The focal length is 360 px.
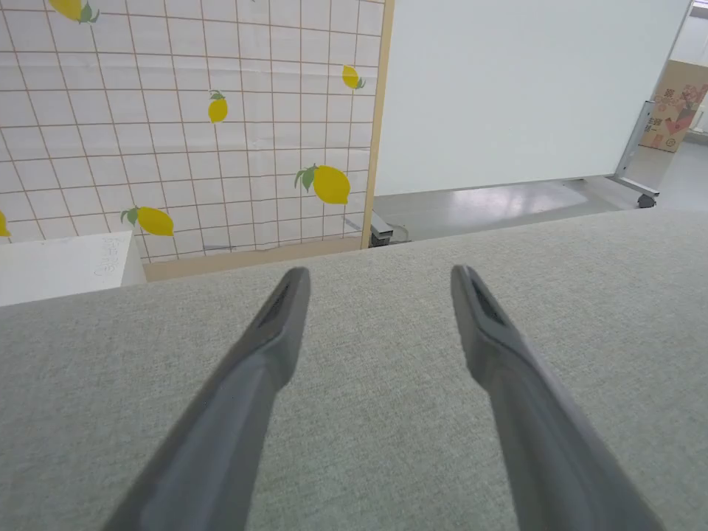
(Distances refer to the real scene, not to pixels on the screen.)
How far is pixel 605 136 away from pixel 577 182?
0.748 ft

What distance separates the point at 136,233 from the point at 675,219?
810 mm

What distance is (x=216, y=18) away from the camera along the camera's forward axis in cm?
52.7

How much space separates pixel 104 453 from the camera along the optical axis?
0.425ft

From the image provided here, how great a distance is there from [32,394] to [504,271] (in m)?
0.27

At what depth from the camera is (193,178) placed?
0.65m

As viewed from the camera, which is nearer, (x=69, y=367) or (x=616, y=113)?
(x=69, y=367)

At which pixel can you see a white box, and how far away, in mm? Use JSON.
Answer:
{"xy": [36, 268], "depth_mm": 556}

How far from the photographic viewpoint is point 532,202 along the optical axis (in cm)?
124.3

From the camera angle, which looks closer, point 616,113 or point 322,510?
point 322,510

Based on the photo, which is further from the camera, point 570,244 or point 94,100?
point 94,100

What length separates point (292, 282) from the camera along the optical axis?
0.10 m

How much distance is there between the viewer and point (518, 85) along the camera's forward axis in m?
0.98

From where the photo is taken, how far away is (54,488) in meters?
0.12

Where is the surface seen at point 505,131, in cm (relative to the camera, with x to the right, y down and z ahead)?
(45.9, -40.7, 105.7)

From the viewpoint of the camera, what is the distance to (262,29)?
0.56 meters

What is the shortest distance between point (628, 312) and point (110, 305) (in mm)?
311

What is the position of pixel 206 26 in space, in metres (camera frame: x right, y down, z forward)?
(-0.223, -0.361, 0.528)
